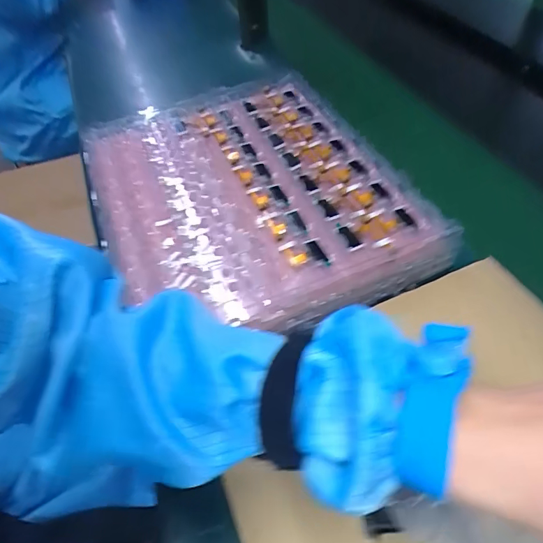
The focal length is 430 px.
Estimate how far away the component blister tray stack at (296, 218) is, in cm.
46.5
